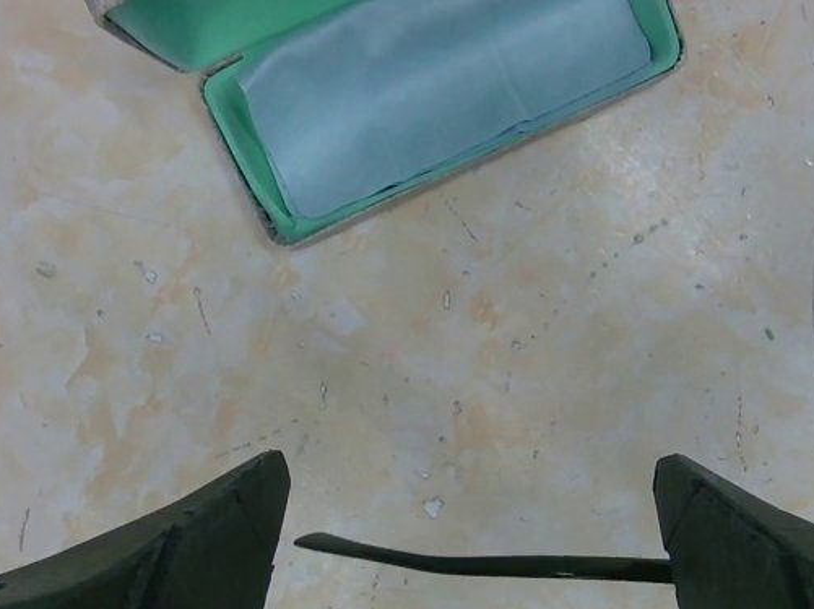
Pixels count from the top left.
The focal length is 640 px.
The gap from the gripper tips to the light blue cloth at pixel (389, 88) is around 149 mm.
